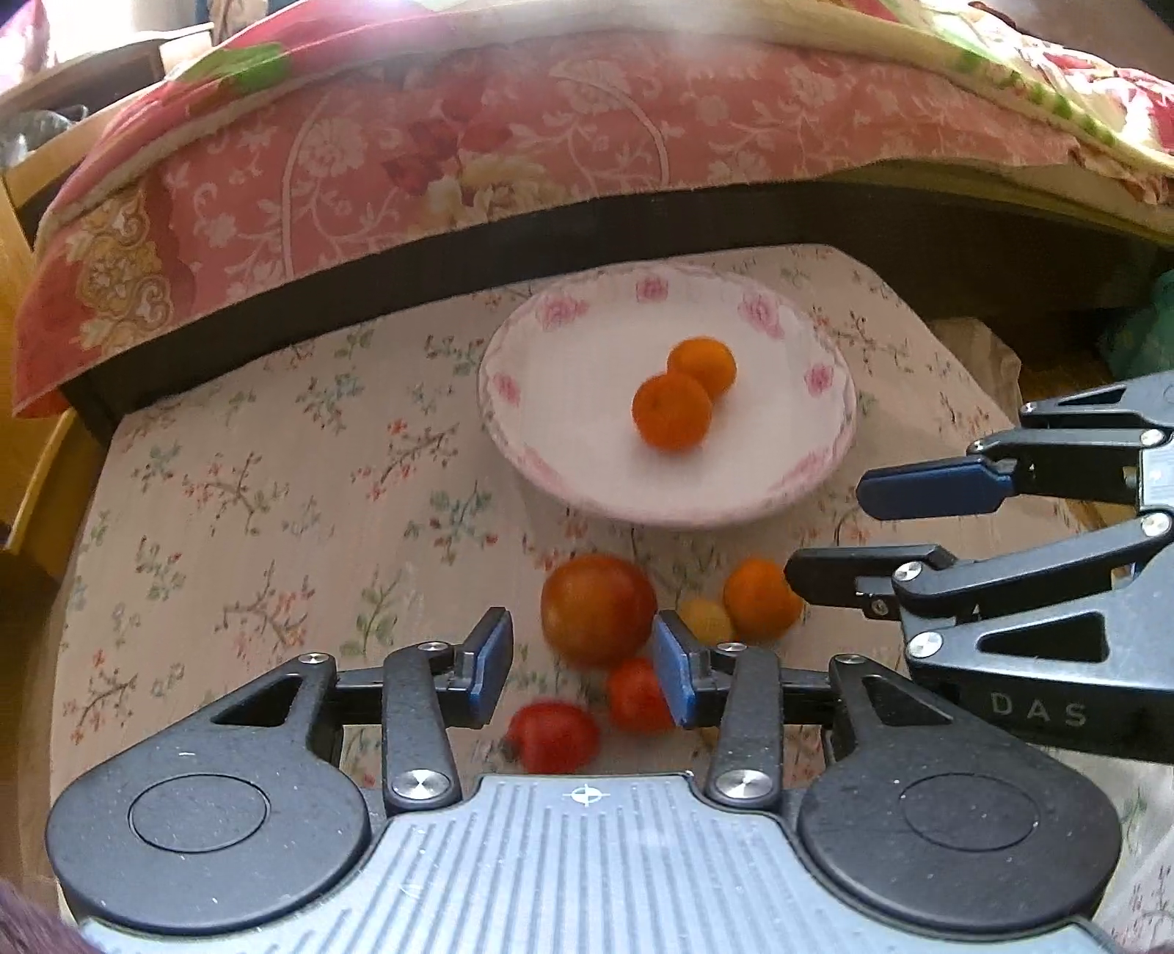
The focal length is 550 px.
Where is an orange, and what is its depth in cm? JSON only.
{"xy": [670, 405], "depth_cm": 23.7}
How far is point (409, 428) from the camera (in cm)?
28.5
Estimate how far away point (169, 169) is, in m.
0.228
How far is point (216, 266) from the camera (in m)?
0.274
